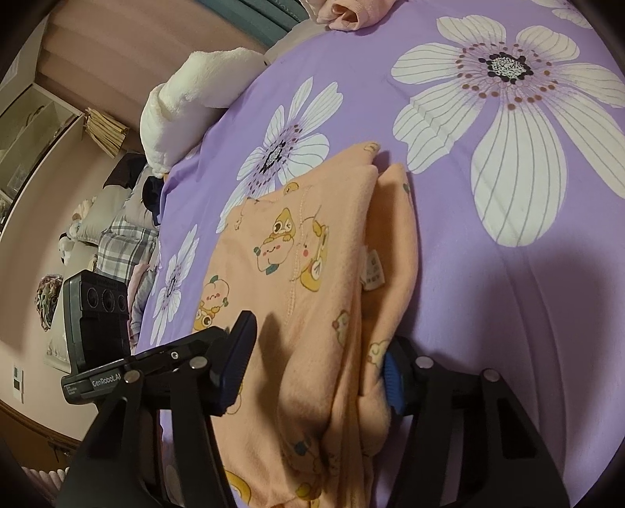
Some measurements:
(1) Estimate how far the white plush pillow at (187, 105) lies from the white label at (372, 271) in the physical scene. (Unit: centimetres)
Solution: I get 51.8 centimetres.
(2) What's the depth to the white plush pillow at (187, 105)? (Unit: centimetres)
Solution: Roughly 38.4 centimetres.
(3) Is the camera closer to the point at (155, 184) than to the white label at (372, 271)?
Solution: nope
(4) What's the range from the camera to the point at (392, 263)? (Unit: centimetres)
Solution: Looks like 10.7 centimetres.
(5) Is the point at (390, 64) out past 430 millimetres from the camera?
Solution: nope
